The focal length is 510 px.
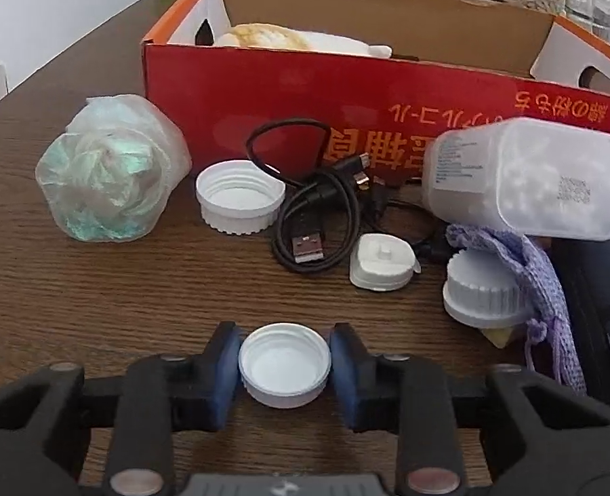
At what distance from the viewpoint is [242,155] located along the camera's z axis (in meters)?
0.254

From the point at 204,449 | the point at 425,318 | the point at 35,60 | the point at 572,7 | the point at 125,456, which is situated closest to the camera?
the point at 125,456

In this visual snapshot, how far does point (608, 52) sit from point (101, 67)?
43.3 centimetres

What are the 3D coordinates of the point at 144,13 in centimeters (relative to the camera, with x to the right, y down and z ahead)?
(-19.6, -28.4, 55.0)

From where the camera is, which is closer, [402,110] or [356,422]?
[356,422]

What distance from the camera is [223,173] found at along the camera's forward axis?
238mm

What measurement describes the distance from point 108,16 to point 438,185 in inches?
30.26

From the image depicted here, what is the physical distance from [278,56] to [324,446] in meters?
0.164

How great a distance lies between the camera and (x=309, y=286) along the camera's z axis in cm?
21.1

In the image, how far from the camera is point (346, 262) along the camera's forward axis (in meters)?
0.224

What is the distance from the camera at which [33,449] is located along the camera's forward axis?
0.063 meters

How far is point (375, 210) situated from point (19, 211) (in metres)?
0.182

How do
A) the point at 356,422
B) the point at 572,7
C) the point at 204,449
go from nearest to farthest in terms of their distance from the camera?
the point at 356,422, the point at 204,449, the point at 572,7

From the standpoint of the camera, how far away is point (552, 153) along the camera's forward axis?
16.8 centimetres

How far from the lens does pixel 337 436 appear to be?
157mm

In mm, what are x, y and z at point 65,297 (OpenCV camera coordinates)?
(-98, 22, 191)

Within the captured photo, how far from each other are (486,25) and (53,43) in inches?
29.66

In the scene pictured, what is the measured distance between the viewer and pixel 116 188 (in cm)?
19.7

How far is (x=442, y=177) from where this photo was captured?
0.710 ft

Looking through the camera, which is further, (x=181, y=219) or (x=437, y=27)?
(x=437, y=27)

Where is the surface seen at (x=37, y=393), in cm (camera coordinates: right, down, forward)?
(-5.0, 2.8, 8.3)

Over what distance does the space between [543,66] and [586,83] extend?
0.228 feet

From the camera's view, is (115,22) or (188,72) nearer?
(188,72)
